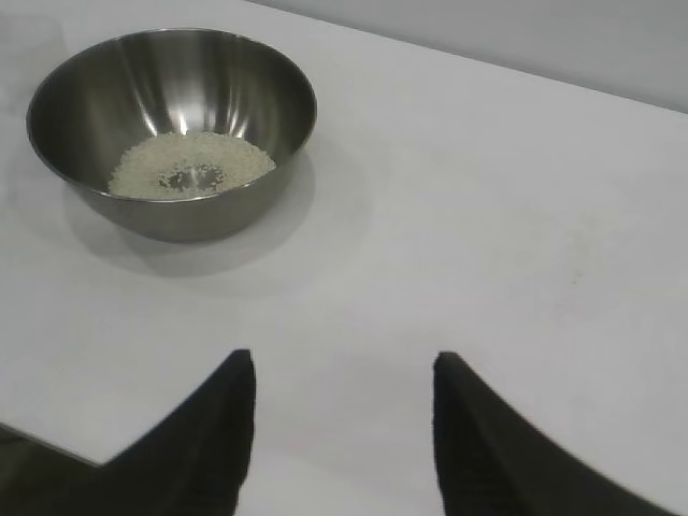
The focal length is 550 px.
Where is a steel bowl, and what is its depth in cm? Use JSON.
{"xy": [132, 88], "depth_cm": 50.6}
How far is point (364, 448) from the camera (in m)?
0.364
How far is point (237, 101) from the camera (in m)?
0.530
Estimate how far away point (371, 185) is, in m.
0.528
